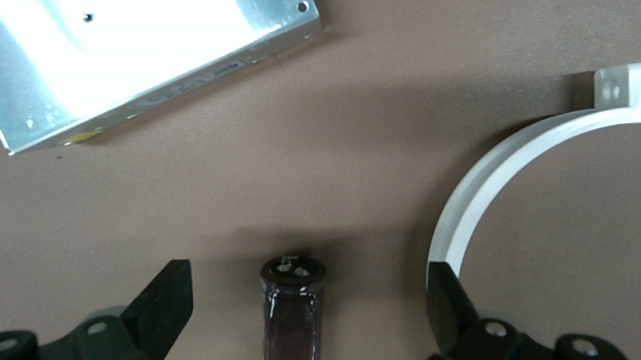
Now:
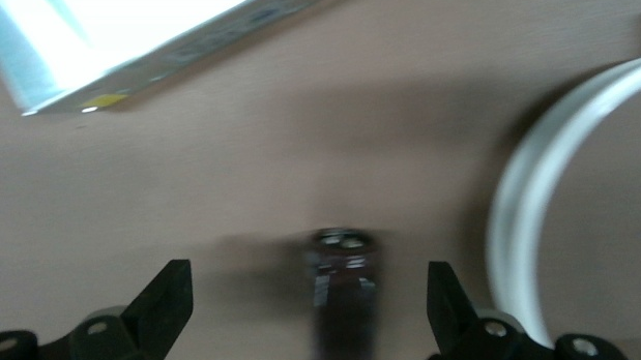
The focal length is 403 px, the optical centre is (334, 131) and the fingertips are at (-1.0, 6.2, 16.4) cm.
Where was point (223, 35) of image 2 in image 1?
[190, 84]
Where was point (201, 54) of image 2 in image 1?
[170, 98]
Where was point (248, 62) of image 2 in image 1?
[214, 104]
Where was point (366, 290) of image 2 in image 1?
[309, 315]
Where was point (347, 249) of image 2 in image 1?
[294, 278]
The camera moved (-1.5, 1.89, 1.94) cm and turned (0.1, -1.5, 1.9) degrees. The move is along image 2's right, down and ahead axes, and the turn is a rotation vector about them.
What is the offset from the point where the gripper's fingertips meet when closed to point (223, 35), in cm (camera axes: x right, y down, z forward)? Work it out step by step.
In image 1: (190, 84)
Lens distortion: small
Corrected for the turn = (190, 84) rotated by (-0.1, 1.5, -1.9) degrees = (200, 90)
Disparity in y = 90 − 35 = 55 px
Pixels from centre = 90 − 131 = -41 px
Depth = (focal length × move down − pixels from centre × move ahead) / disparity = (403 × 1.89 − (-41) × 1.94) / 55 = (761.67 − (-79.54)) / 55 = 841.21 / 55 = 15.3 cm
Right of the camera = (x − centre x) × depth / focal length = (223 − 334) × 15.3 / 403 = -4.2 cm
Down from the camera = (y − centre y) × depth / focal length = (35 − 131) × 15.3 / 403 = -3.6 cm
From the fingertips = (right, down, depth) − fingertips = (-4.2, -3.6, 15.3) − (-1.0, 6.2, 16.4) = (-3.2, -9.8, -1.1) cm
Between the fingers? no
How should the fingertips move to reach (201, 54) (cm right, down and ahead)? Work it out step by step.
In image 1: (170, 98)
Lens distortion: small
Corrected for the turn = (170, 98) rotated by (-0.1, 1.5, -1.9) degrees = (181, 104)
Disparity in y = 104 − 54 = 50 px
Pixels from centre = 104 − 131 = -27 px
Depth = (focal length × move down − pixels from centre × move ahead) / disparity = (403 × 1.89 − (-27) × 1.94) / 50 = (761.67 − (-52.38)) / 50 = 814.05 / 50 = 16.3 cm
Right of the camera = (x − centre x) × depth / focal length = (201 − 334) × 16.3 / 403 = -5.4 cm
Down from the camera = (y − centre y) × depth / focal length = (54 − 131) × 16.3 / 403 = -3.1 cm
From the fingertips = (right, down, depth) − fingertips = (-5.4, -3.1, 16.3) − (-1.0, 6.2, 16.4) = (-4.4, -9.3, -0.1) cm
Between the fingers? no
